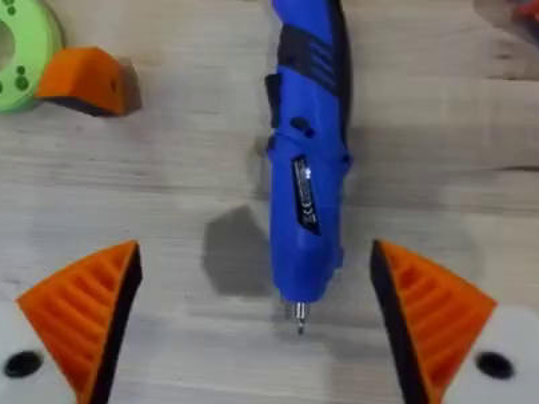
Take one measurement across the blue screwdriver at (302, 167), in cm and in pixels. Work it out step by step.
True size: about 5.0 cm
Opposite edges: (271, 167), (348, 167)
Size in the image = 348 - 271 = 77 px
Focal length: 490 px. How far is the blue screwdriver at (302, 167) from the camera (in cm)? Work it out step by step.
Distance from the camera = focal length * true size / size in the image = 490 * 5.0 / 77 = 31.8 cm
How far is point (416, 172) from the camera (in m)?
0.342
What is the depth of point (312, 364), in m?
0.364
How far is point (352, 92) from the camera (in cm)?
33.9
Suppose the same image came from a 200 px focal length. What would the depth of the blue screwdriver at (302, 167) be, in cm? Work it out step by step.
Distance from the camera = focal length * true size / size in the image = 200 * 5.0 / 77 = 13.0 cm
